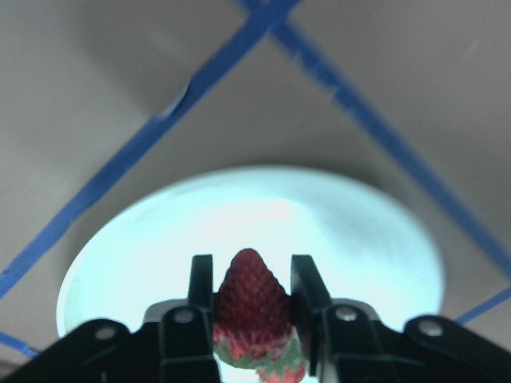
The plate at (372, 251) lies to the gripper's right.
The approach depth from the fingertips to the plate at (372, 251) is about 6.6 centimetres.
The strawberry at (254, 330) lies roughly 2.4 centimetres from the fingertips.
